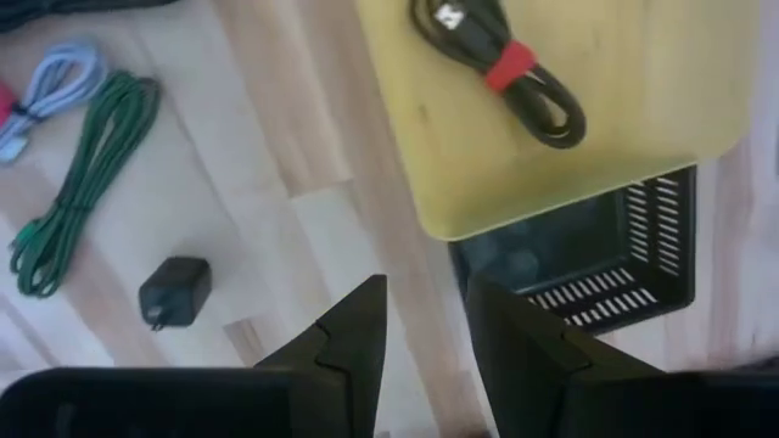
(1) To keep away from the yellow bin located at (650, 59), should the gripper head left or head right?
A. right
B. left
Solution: B.
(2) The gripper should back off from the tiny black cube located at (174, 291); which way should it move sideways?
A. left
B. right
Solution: B.
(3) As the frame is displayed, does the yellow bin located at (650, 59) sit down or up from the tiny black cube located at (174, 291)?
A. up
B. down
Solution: A.
